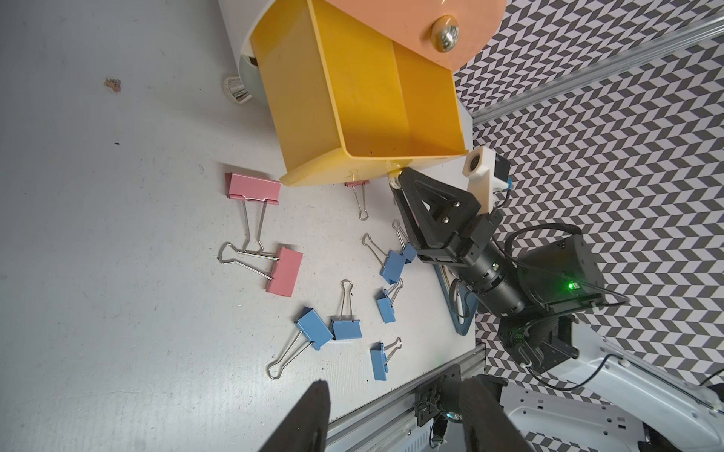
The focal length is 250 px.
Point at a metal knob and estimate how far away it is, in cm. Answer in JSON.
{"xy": [443, 32], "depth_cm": 20.1}
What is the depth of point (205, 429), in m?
0.241
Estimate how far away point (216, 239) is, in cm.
25.8
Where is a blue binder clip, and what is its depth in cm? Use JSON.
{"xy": [380, 358], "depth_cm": 42.0}
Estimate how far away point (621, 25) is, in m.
0.587
